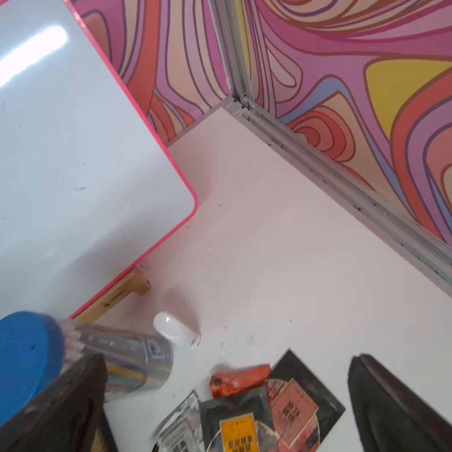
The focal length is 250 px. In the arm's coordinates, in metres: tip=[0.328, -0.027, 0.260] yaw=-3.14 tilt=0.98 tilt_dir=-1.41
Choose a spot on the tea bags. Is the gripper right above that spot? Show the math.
Tea bags: at (274, 407)
Spot straight below the gripper: (280, 374)
Offset right in the image ≈ -0.010 m
Offset up in the image ≈ -0.033 m
Image right, in the arm's axes = (cos(yaw), sin(yaw)) = (cos(-3.14), sin(-3.14)) = (-1.000, -0.002)
Image up, in the arm's axes = (-sin(yaw), cos(yaw)) = (0.002, -1.000)
Move = offset right × image right + offset up × image up = -0.010 × (-1.000, -0.002) + (-0.033) × (0.002, -1.000) = (0.010, 0.033) m
Goal = tip + move = (0.328, -0.027) + (0.010, 0.033) = (0.338, 0.006) m
Length of the move = √(0.010² + 0.033²) = 0.034 m
Lined up (within 0.02 m)? 0.034 ≥ 0.02, so no
